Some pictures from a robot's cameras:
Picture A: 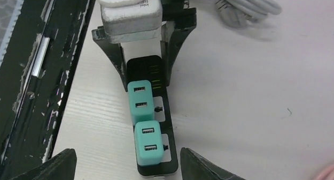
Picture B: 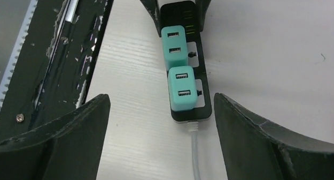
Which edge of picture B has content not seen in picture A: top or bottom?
bottom
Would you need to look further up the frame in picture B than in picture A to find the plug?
yes
